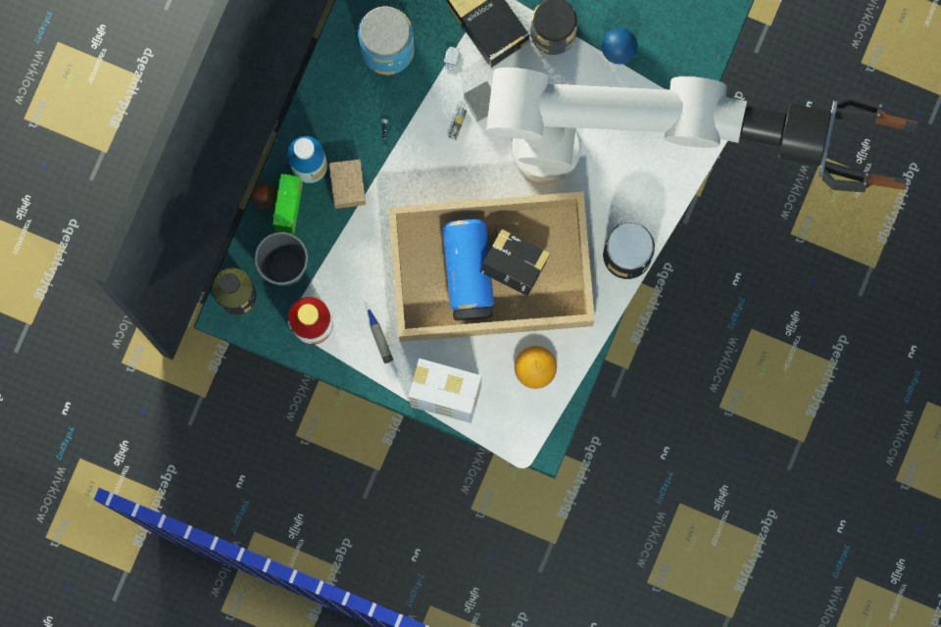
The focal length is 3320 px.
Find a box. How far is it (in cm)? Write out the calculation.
Pixel: (515, 263)
Edges: (490, 250), (539, 275)
Size in pixels = √((539 − 490)² + (275 − 250)²) = 55 px
True size ≈ 8.4 cm
Depth = focal length × true size / size in pixels = 3320 × 8.4 / 55 = 507.1 cm
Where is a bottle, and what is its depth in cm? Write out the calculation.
Pixel: (311, 320)
Edges: (300, 298), (321, 341)
Size in pixels = √((321 − 300)² + (341 − 298)²) = 48 px
True size ≈ 7.6 cm
Depth = focal length × true size / size in pixels = 3320 × 7.6 / 48 = 525.7 cm
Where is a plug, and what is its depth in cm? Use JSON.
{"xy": [451, 58], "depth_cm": 518.3}
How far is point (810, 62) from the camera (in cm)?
601.0
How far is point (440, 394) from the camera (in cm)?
496.0
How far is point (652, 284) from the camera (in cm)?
596.2
